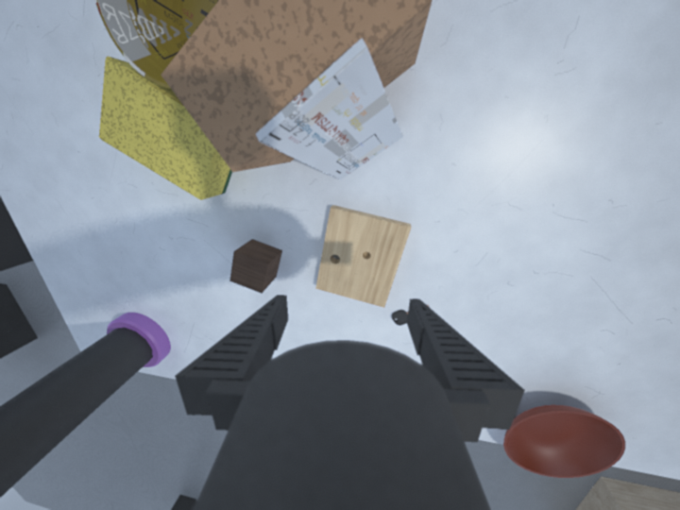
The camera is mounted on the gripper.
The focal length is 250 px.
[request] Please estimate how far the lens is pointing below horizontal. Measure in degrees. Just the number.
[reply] 64
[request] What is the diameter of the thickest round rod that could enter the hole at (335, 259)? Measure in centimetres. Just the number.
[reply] 1.1
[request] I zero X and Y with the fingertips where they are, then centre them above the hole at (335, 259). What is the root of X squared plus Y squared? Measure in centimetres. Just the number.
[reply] 3.5
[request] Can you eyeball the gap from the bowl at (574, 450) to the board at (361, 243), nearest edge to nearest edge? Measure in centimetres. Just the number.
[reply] 19.6
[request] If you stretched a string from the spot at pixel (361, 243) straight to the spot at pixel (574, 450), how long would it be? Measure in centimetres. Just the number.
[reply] 36.2
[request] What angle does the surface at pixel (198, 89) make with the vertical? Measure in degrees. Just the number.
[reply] 90
